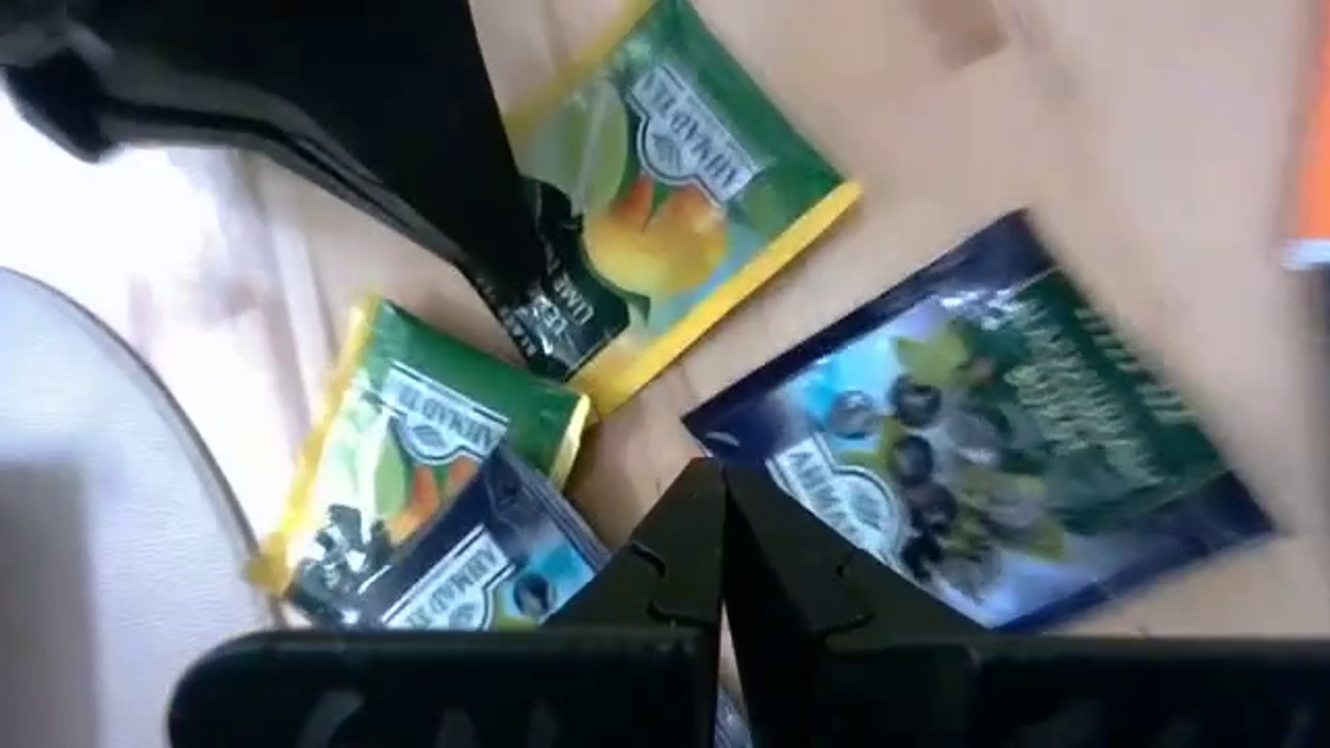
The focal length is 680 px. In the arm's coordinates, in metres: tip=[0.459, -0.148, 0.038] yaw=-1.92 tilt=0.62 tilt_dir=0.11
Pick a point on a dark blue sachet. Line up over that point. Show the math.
Dark blue sachet: at (998, 458)
Going straight down, the gripper lands at: (755, 500)
Gap right in the image ≈ 0.043 m
Gap up in the image ≈ 0.006 m
Image right, in the arm's axes = (cos(yaw), sin(yaw)) = (cos(-1.92), sin(-1.92)) = (-0.342, -0.940)
Image up, in the arm's axes = (-sin(yaw), cos(yaw)) = (0.940, -0.342)
Move = gap right × image right + gap up × image up = 0.043 × (-0.342, -0.940) + 0.006 × (0.940, -0.342) = (-0.009, -0.042) m
New position = tip + move = (0.459, -0.148) + (-0.009, -0.042) = (0.450, -0.190) m
Distance to move = √((-0.009)² + (-0.042)²) = 0.043 m
Already lined up (within 0.02 m)? 0.043 ≥ 0.02, so no
